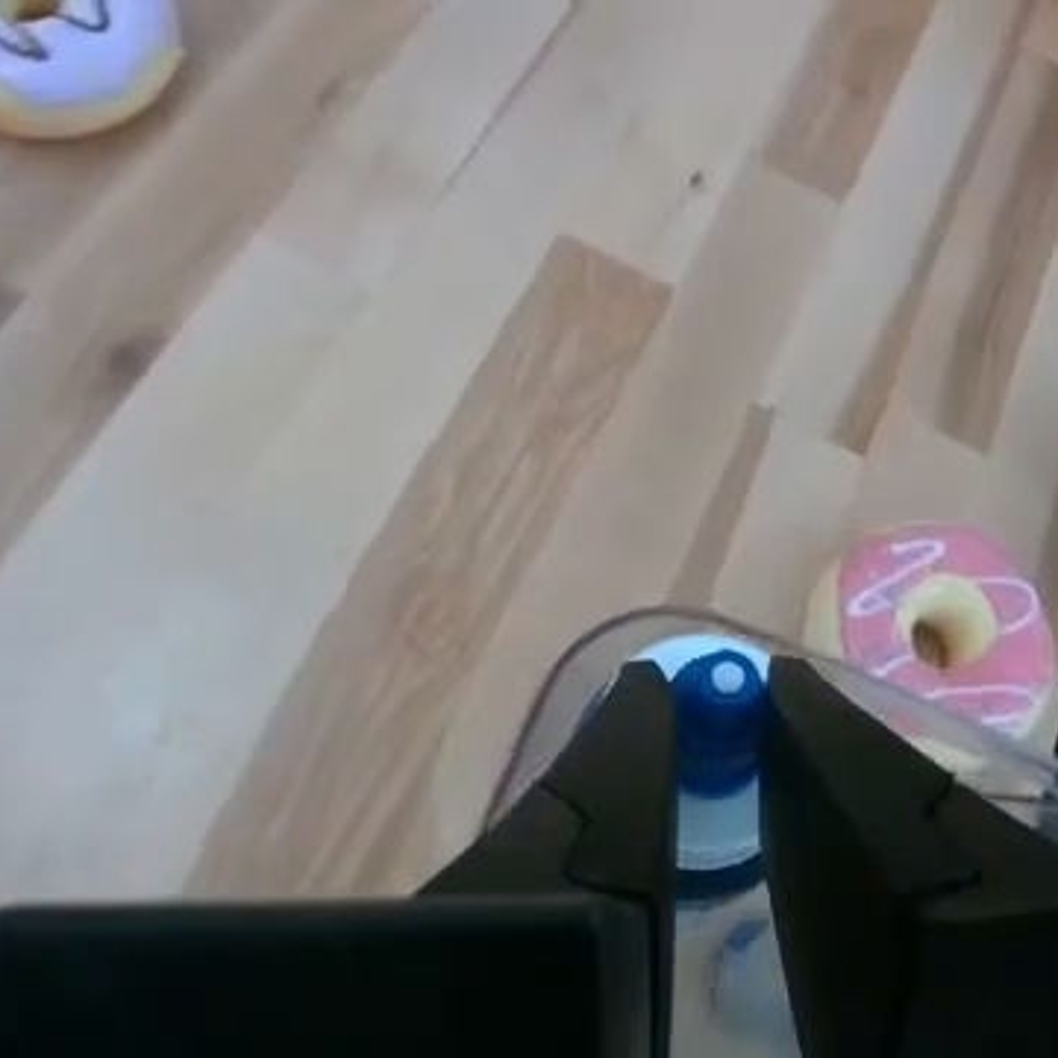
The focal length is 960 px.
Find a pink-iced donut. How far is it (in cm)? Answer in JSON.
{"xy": [927, 615], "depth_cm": 30.4}
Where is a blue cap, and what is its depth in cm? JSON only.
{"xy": [718, 686], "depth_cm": 10.4}
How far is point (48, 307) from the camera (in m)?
0.295
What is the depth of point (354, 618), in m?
0.286
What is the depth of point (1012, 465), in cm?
35.9
